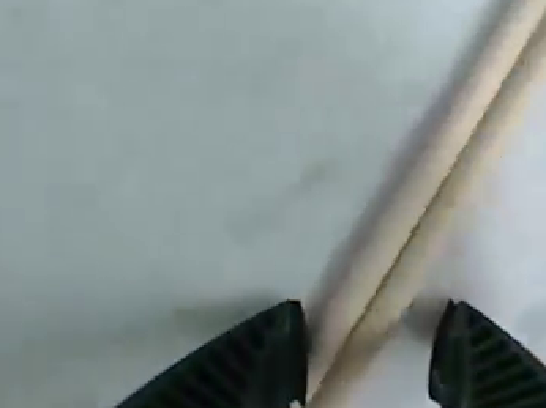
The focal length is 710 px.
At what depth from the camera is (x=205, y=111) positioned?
140 mm

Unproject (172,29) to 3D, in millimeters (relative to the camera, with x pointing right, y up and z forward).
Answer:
(-19, 34, 139)

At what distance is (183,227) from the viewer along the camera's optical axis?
0.468 feet

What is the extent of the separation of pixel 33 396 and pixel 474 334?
88 mm

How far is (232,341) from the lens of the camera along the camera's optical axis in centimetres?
11.9

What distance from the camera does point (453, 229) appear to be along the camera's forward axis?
0.140 metres

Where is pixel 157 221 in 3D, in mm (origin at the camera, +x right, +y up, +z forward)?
(-23, -3, 143)

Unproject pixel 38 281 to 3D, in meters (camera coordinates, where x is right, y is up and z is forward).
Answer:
(-0.046, -0.015, 0.145)

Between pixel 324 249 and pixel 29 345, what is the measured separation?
0.062 metres

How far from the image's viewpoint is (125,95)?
0.140 m

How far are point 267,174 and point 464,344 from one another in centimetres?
5.1

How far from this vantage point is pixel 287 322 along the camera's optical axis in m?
0.123

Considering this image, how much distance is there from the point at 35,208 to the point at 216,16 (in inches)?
2.03

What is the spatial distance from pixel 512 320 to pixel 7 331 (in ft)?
0.331

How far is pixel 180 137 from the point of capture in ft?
0.462

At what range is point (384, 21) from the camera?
13.7 cm

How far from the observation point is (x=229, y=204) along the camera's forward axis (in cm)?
14.2

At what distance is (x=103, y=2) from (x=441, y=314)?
0.090 meters
